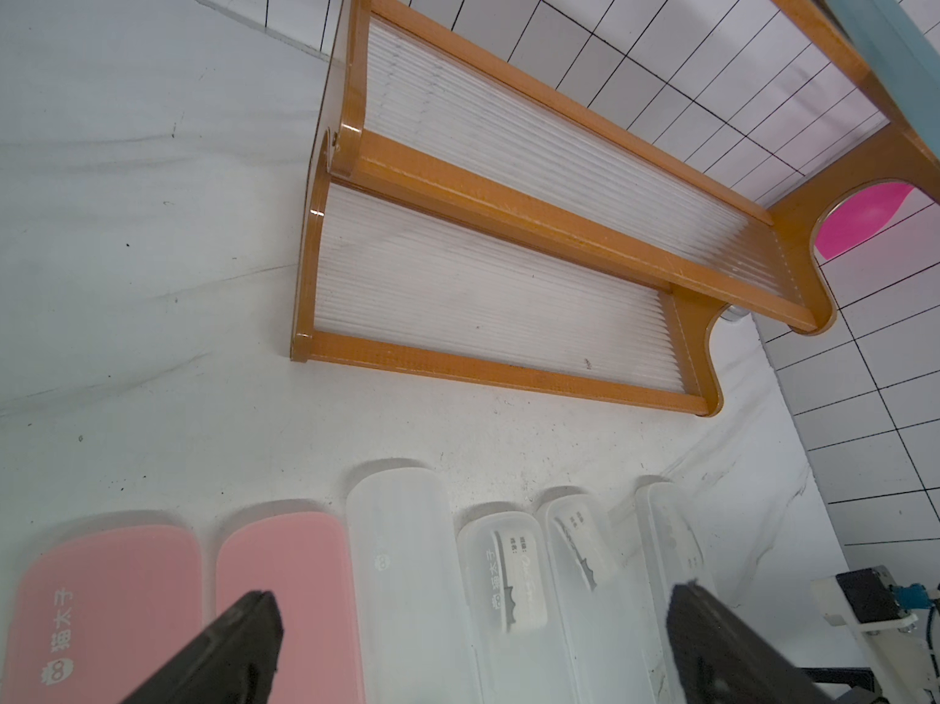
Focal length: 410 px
| the pink case at (288, 556) lateral displacement | left by 105 millimetres |
| fingertip plane to the pink case at (288, 556) | 116 millimetres |
